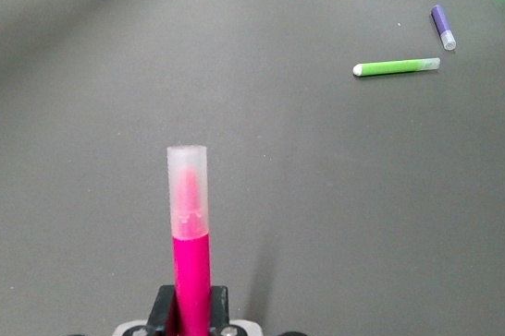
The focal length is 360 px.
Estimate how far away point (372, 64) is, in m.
0.478
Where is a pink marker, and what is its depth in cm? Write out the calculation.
Pixel: (187, 161)
Opposite edges: (175, 276), (209, 275)
Apparent size = √((209 − 175)² + (276 − 275)²) = 34 px
Actual size ≈ 1.3 cm
Depth = focal length × actual size / apparent size = 360 × 1.3 / 34 = 13.8 cm
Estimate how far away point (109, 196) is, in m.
0.328
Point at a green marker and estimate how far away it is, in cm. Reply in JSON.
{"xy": [363, 69], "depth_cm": 47.3}
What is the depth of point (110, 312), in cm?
26.1
